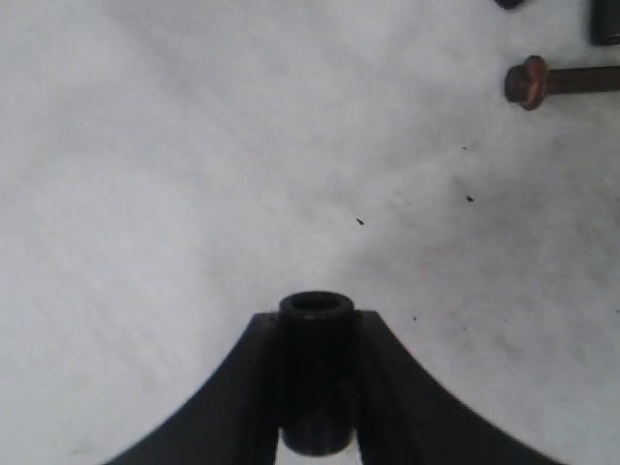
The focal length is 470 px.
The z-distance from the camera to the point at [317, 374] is 10 centimeters.
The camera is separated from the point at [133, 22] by 20 centimeters.
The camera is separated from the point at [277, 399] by 10 centimeters.
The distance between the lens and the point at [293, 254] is 21 centimeters.
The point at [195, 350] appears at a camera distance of 22 centimeters.
